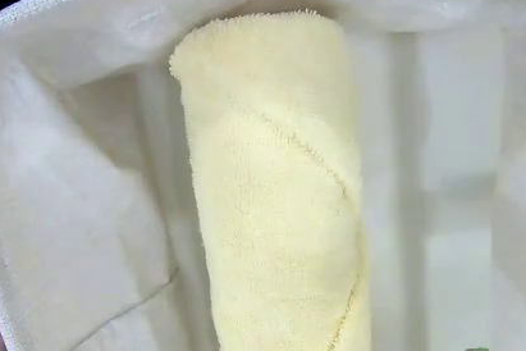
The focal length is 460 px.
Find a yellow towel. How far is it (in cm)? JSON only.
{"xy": [266, 83], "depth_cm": 15.2}
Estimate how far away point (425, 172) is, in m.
0.235
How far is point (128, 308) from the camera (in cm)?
21.4
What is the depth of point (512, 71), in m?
0.199
